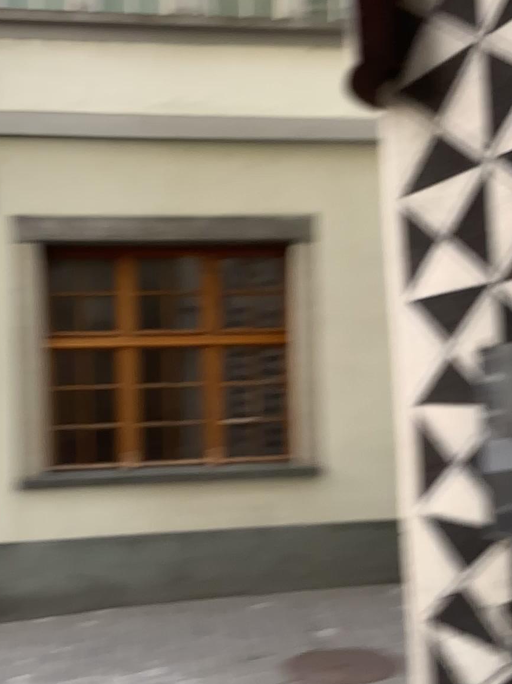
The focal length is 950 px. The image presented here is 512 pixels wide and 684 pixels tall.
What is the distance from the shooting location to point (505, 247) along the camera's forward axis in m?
1.96

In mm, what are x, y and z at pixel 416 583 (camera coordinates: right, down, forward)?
(386, 580, 2263)

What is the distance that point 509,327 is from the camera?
6.39ft

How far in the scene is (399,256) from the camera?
92.4 inches

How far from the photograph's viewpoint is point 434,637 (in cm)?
221

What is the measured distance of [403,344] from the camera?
7.90 feet

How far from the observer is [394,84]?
94.1 inches

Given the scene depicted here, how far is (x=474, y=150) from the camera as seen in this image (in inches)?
81.2

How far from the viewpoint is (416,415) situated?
2.28 meters

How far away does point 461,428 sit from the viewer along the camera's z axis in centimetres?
211
